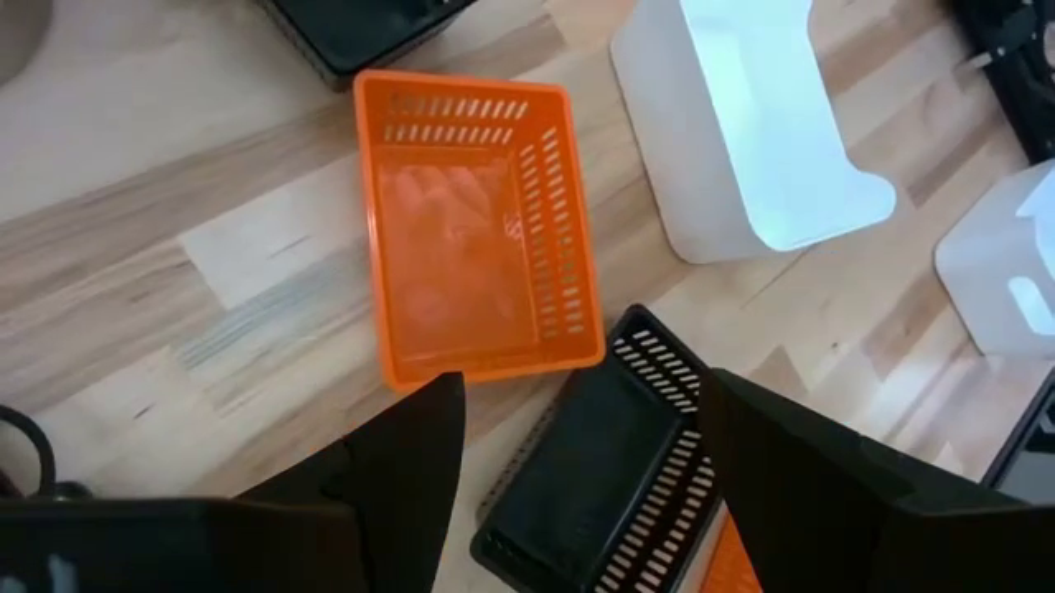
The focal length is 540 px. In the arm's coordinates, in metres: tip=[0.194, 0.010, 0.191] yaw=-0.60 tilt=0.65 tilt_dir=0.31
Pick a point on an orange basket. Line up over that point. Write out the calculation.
Orange basket: pixel (482, 261)
Spot straight below the gripper: (395, 388)
Error right in the image ~ 0.049 m
Error up in the image ~ 0.076 m
Image right, in the arm's axes = (cos(yaw), sin(yaw)) = (cos(-0.60), sin(-0.60)) = (0.825, -0.565)
Image up, in the arm's axes = (-sin(yaw), cos(yaw)) = (0.565, 0.825)
Move = error right * image right + error up * image up = 0.049 * (0.825, -0.565) + 0.076 * (0.565, 0.825) = (0.083, 0.035) m
New position = tip + move = (0.194, 0.010) + (0.083, 0.035) = (0.277, 0.045) m
Length of the move = sqrt(0.083**2 + 0.035**2) = 0.090 m
Lined up already (within 0.02 m)? 0.090 >= 0.02, so no
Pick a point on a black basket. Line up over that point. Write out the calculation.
Black basket: pixel (605, 504)
Spot straight below the gripper: (395, 388)
Error right in the image ~ 0.132 m
Error up in the image ~ -0.073 m
Image right, in the arm's axes = (cos(yaw), sin(yaw)) = (cos(-0.60), sin(-0.60)) = (0.825, -0.565)
Image up, in the arm's axes = (-sin(yaw), cos(yaw)) = (0.565, 0.825)
Move = error right * image right + error up * image up = 0.132 * (0.825, -0.565) + (-0.073) * (0.565, 0.825) = (0.068, -0.135) m
New position = tip + move = (0.194, 0.010) + (0.068, -0.135) = (0.262, -0.125) m
Length of the move = sqrt(0.068**2 + (-0.135)**2) = 0.151 m
Lined up already (within 0.02 m)? 0.151 >= 0.02, so no
